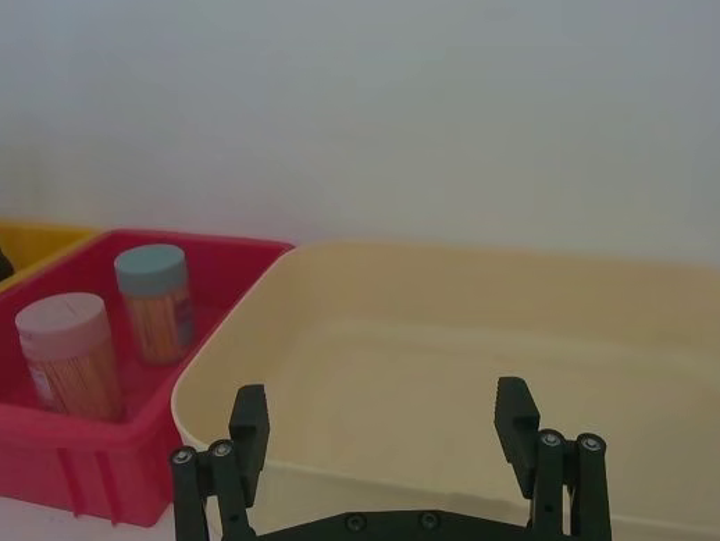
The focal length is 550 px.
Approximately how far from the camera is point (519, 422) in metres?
0.16

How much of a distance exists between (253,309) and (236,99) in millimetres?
185

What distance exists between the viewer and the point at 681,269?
384mm

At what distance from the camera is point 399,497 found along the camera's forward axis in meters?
0.18

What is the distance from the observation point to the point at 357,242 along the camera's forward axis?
429 millimetres

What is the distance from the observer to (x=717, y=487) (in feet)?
1.01

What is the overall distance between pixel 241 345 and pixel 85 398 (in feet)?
0.33

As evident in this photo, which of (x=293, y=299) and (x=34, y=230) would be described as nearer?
(x=293, y=299)

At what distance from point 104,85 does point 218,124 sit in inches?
4.08

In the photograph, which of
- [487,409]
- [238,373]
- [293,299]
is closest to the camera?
[238,373]

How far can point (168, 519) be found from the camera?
29.4 cm

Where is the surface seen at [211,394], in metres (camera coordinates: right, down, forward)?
(-0.076, 0.064, 0.279)

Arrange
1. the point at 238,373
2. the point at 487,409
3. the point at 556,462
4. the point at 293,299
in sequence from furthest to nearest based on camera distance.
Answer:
the point at 293,299 → the point at 487,409 → the point at 238,373 → the point at 556,462

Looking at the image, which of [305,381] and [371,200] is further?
[371,200]

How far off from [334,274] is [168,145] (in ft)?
0.60

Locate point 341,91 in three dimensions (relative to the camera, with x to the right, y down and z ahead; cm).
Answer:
(-1.4, -13.4, 41.0)

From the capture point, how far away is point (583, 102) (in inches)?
14.68

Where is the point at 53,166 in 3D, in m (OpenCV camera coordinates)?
(-0.284, -0.097, 0.503)

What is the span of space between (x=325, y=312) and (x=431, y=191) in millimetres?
128

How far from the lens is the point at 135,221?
51.0cm

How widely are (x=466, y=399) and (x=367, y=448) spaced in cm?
8.1

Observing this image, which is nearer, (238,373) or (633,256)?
(238,373)

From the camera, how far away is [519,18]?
361mm
